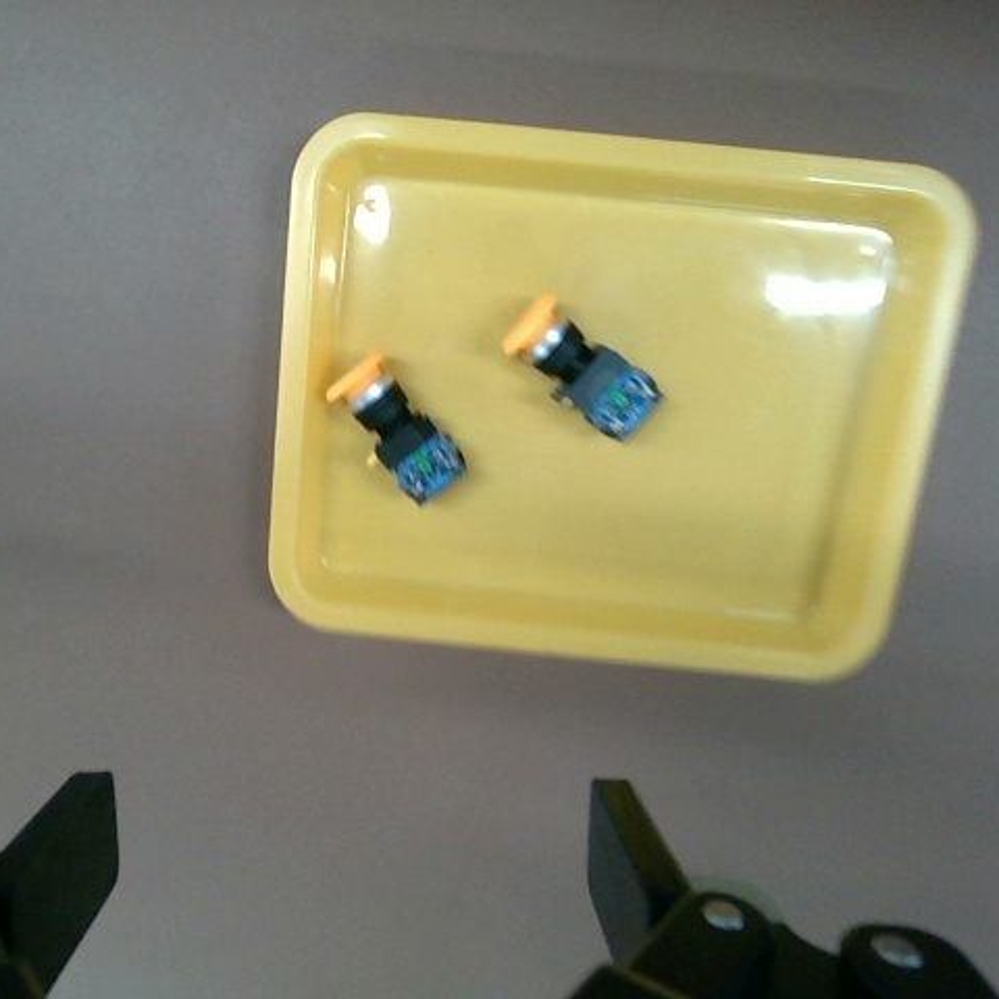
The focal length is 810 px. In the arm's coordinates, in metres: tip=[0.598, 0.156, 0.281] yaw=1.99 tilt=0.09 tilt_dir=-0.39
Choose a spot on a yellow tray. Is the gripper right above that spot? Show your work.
Yellow tray: pixel (785, 290)
Where the gripper would land: (422, 515)
Gap right in the picture ≈ 0.193 m
Gap up in the picture ≈ 0.121 m
Picture right, in the arm's axes = (cos(yaw), sin(yaw)) = (cos(1.99), sin(1.99)) = (-0.407, 0.913)
Picture up, in the arm's axes = (-sin(yaw), cos(yaw)) = (-0.913, -0.407)
Move = gap right × picture right + gap up × picture up = 0.193 × (-0.407, 0.913) + 0.121 × (-0.913, -0.407) = (-0.189, 0.127) m
New position = tip + move = (0.598, 0.156) + (-0.189, 0.127) = (0.409, 0.283) m
Distance to move = √((-0.189)² + 0.127²) = 0.228 m
Lined up (within 0.02 m)? 0.228 ≥ 0.02, so no
